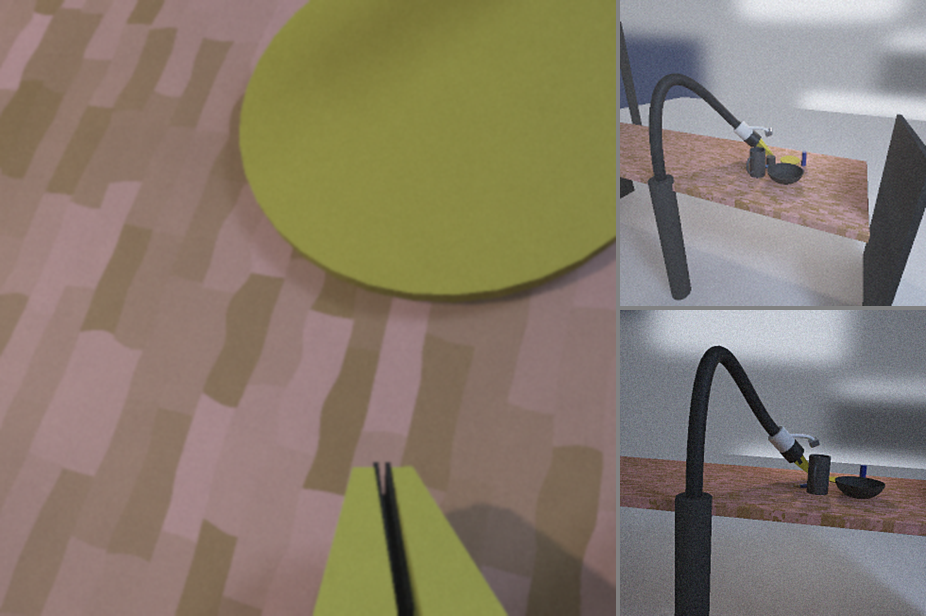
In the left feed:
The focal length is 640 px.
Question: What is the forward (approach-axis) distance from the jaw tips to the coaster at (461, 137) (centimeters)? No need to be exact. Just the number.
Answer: 6

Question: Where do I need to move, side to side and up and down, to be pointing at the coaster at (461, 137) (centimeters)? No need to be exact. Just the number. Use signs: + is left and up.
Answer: -2, 5

